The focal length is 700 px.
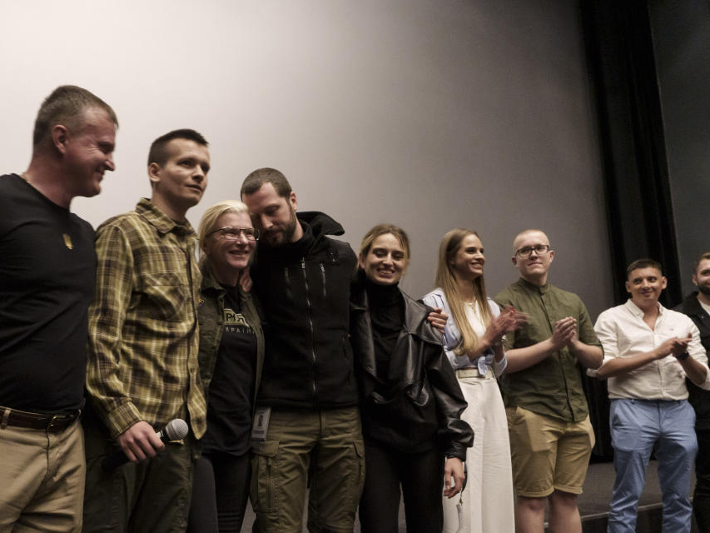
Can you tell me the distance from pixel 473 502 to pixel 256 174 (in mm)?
1292

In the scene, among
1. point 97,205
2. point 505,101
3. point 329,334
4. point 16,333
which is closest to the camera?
point 16,333

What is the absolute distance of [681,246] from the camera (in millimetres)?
6348

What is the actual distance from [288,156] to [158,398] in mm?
3078

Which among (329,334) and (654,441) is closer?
(329,334)

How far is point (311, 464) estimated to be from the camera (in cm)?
205

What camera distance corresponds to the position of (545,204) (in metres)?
5.83

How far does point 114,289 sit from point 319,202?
306cm

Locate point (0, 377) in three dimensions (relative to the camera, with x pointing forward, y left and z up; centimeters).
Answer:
(133, 67, -21)

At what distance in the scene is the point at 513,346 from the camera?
9.59 ft

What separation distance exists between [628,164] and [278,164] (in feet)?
11.1

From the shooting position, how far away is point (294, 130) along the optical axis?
4.55 meters

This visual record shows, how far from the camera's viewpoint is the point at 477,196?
5.42 meters

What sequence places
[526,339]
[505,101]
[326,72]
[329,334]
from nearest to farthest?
[329,334], [526,339], [326,72], [505,101]

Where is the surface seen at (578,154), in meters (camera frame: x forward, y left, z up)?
(6.16, -1.97, 0.98)

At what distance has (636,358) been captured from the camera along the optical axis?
3.13 metres

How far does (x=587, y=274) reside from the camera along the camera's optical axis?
5.95m

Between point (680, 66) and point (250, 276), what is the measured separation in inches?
226

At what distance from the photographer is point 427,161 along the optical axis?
17.0 ft

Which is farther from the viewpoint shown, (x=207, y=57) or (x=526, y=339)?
(x=207, y=57)

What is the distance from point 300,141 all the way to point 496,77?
2.02 meters

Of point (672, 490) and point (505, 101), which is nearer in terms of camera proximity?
point (672, 490)

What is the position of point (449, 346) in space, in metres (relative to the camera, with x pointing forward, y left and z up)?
(2.54, -0.34, -0.29)
